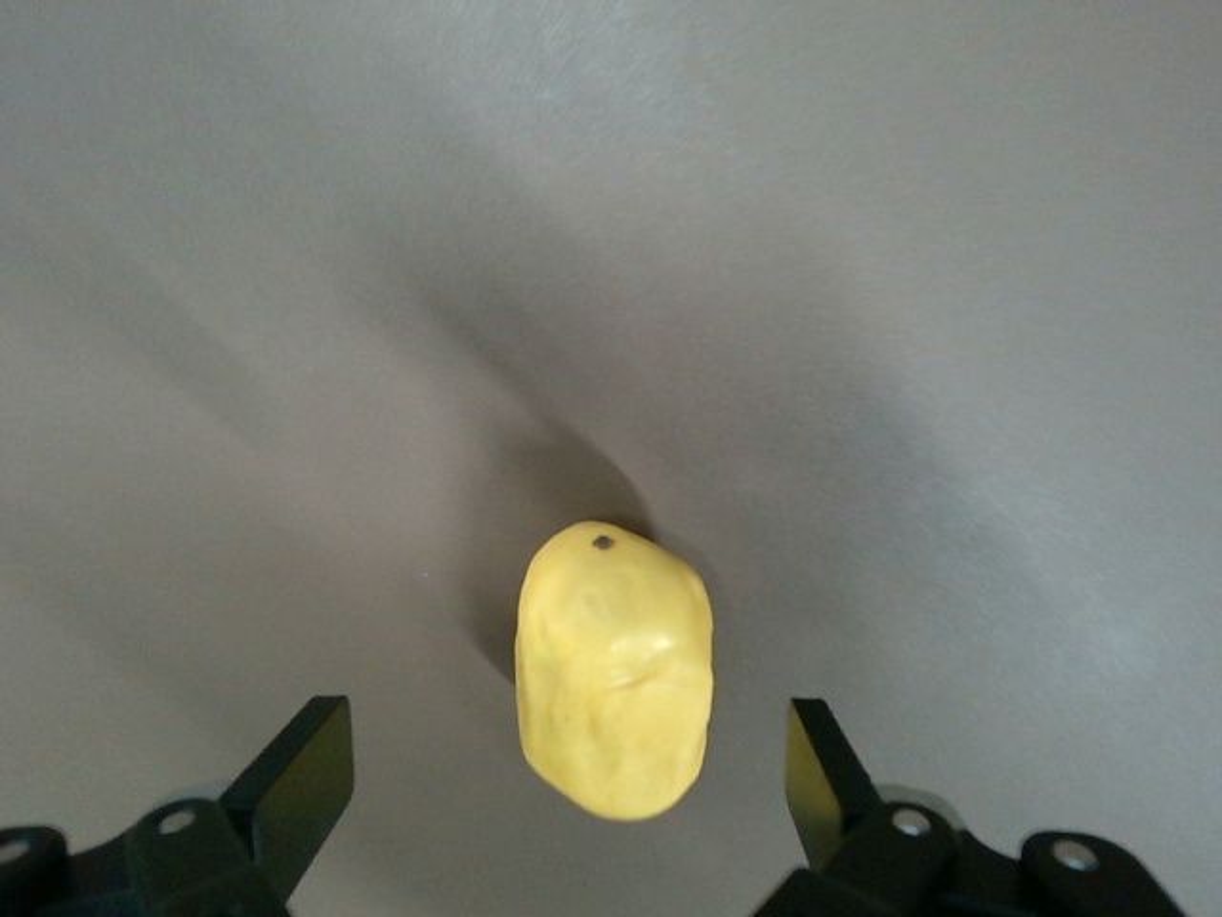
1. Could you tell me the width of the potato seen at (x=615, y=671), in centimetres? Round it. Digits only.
5
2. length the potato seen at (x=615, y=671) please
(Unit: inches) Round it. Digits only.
3
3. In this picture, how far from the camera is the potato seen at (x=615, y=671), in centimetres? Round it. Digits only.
16
